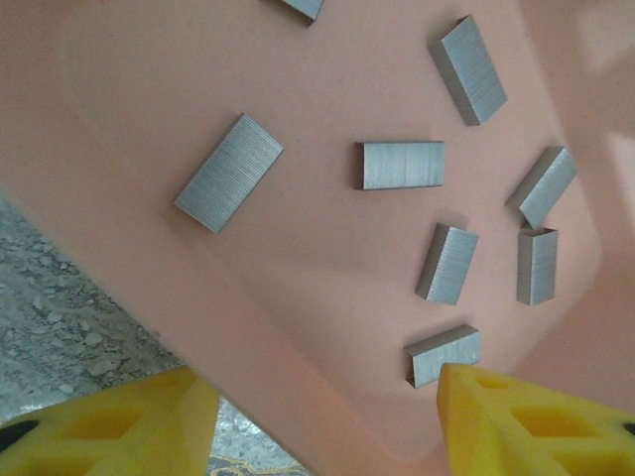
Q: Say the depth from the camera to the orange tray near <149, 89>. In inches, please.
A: approximately 3.3in
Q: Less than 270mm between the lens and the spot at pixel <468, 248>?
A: yes
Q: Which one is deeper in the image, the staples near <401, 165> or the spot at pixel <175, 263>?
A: the staples near <401, 165>
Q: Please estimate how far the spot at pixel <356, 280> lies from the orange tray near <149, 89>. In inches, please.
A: approximately 2.9in
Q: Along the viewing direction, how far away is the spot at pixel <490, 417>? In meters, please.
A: approximately 0.065m
